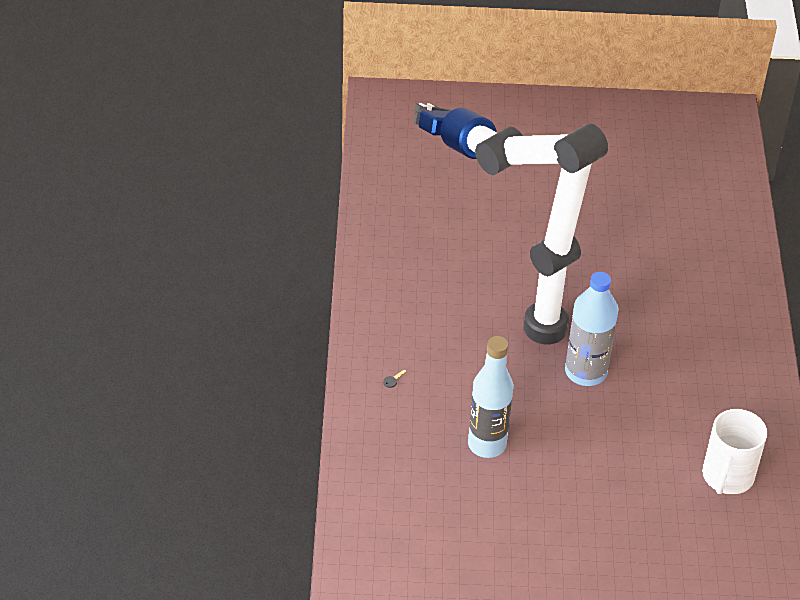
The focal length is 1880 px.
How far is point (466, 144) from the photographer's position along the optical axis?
2.89 m

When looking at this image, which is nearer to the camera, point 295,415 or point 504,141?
point 504,141

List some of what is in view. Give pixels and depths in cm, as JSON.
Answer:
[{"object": "bottle", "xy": [592, 333], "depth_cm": 290.1}]

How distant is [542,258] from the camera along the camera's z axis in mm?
2920

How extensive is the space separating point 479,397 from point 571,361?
24.0 cm

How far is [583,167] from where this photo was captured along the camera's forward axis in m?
2.74

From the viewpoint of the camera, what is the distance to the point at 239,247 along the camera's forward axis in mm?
4049

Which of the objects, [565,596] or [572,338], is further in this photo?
[572,338]

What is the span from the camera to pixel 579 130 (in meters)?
2.74

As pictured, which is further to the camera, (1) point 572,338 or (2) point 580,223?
(2) point 580,223

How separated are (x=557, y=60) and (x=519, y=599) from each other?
114.5cm

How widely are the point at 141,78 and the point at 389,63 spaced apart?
112.5 cm

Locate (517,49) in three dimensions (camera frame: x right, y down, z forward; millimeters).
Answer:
(215, -458, 3428)

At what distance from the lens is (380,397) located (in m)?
2.96

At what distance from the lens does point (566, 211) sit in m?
2.83

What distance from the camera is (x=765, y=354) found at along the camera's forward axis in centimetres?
305.0

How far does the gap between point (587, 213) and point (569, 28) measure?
1.196ft

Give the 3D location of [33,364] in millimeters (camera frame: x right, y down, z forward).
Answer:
(-743, 131, 3805)
